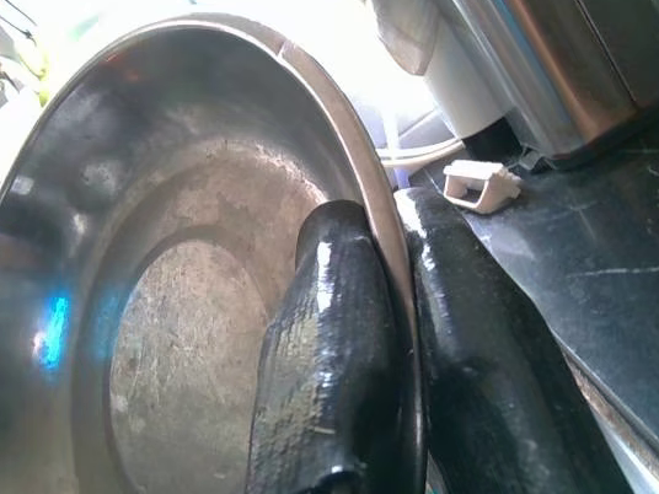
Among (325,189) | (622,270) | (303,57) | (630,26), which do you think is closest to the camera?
(303,57)

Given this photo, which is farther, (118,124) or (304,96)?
(118,124)

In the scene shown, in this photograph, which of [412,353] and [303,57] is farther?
[303,57]

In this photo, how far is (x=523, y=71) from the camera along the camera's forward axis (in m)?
0.308

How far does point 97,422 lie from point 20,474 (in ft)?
0.102

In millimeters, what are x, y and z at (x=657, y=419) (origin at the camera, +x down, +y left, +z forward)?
(54, -102, 151)

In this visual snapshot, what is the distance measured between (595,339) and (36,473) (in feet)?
0.721

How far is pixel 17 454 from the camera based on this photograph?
0.596ft

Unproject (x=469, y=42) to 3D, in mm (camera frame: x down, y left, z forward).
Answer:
(-153, -104, 358)

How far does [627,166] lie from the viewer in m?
0.279

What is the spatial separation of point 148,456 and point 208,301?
5.9 centimetres

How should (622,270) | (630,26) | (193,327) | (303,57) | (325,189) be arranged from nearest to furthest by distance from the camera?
(303,57), (325,189), (193,327), (622,270), (630,26)

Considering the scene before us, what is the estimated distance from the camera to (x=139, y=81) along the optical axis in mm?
151

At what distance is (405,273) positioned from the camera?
72 mm

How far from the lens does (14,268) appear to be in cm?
18.9

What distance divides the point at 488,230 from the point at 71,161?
259mm

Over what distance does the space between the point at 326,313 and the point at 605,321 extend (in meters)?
0.182

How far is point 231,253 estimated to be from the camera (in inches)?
6.03

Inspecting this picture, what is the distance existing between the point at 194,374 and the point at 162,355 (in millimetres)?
19

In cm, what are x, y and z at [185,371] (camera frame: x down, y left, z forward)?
(4.1, 4.8, 16.1)

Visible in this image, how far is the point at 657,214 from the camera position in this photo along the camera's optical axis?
0.769 feet

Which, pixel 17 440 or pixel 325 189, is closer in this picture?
pixel 325 189

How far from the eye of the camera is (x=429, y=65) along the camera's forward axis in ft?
1.293
